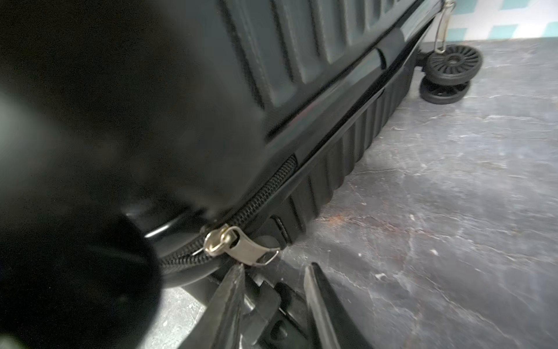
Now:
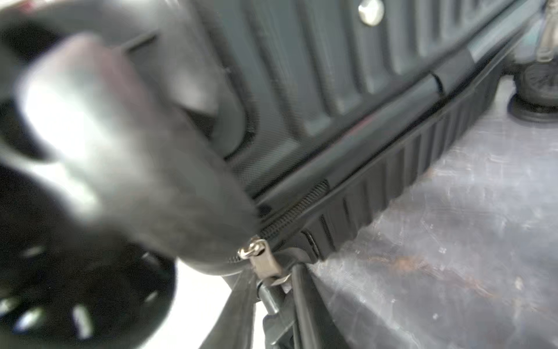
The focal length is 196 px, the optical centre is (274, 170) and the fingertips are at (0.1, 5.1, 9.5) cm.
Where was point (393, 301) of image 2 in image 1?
[329, 250]
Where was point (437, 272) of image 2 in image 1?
[361, 220]
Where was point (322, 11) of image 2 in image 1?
out of view
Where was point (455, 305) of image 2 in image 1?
[373, 242]
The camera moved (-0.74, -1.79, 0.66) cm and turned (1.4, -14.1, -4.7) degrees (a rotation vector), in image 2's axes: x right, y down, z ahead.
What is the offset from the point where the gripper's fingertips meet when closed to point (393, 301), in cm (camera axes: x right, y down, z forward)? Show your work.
In image 1: (329, 250)
Lens distortion: small, but non-square pixels can throw off triangulation
Estimated depth ≈ 15.5 cm
Right of the camera ≈ 9.4 cm
Down from the camera ≈ 9.7 cm
From the fingertips = (right, down, depth) - fingertips = (9.4, 9.7, 15.5) - (0.1, 5.1, 9.5) = (9.3, 4.6, 6.0) cm
Between the fingers? no
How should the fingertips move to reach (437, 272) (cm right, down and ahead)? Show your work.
In image 1: (361, 220)
Lens distortion: small, but non-square pixels can throw off triangulation
Estimated depth ≈ 15.6 cm
Right of the camera ≈ 13.0 cm
Down from the camera ≈ 7.6 cm
From the fingertips = (right, down, depth) - fingertips = (13.0, 7.6, 15.6) - (0.1, 5.1, 9.5) = (12.9, 2.5, 6.1) cm
Between the fingers? no
